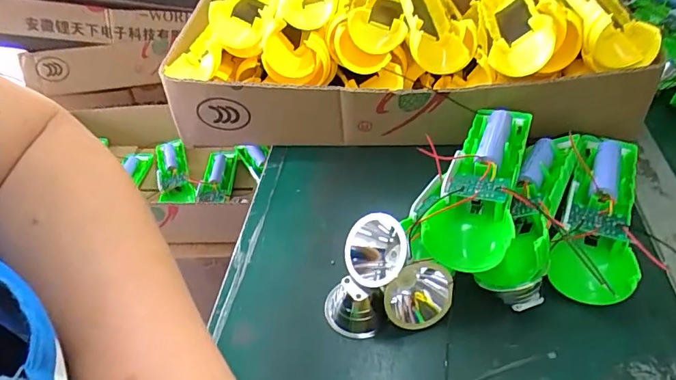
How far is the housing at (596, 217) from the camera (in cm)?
34.6
